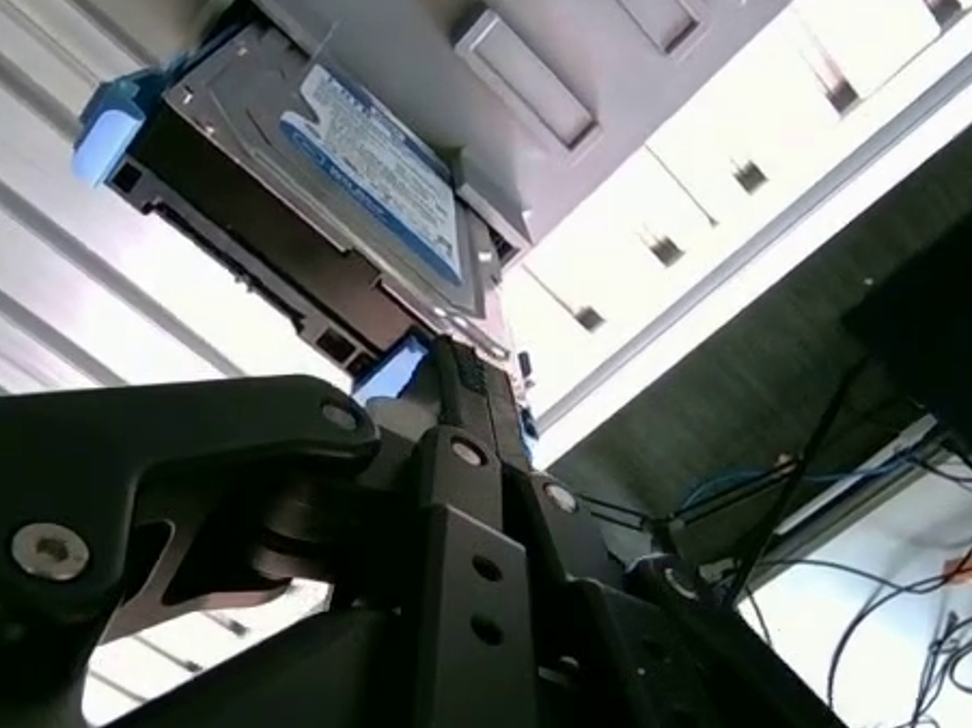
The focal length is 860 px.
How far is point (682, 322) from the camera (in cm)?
35.1
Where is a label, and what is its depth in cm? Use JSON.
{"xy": [354, 138], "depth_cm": 23.3}
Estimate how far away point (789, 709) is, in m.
0.095
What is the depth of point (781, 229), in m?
0.330
